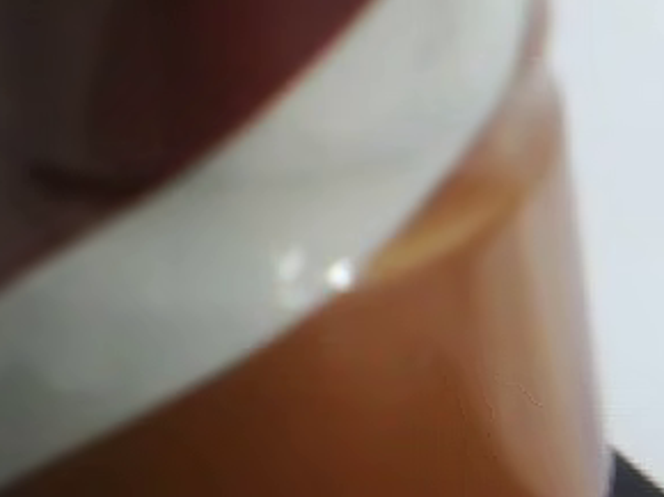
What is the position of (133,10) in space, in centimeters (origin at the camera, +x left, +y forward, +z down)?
(1.2, 6.6, -1.4)

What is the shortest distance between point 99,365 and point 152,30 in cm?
2.0

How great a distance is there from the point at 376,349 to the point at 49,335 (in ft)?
0.065

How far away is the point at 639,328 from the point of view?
501 millimetres

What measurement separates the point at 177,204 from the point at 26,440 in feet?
0.056

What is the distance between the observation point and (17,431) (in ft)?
0.220

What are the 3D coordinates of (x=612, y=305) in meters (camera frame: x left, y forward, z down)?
(-0.122, 0.500, 0.025)

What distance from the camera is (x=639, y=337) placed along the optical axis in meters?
0.501

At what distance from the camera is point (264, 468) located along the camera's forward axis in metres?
0.066

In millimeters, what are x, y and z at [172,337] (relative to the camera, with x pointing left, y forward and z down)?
(9, 66, 5)

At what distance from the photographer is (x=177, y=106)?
0.067 m

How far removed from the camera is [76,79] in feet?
0.217

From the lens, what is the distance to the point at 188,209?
67mm

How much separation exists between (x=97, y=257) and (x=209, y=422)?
0.039 feet

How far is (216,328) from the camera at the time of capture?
0.066m

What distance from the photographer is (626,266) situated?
50.3 centimetres

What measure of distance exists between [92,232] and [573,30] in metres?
0.460

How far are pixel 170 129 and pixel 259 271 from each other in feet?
0.033
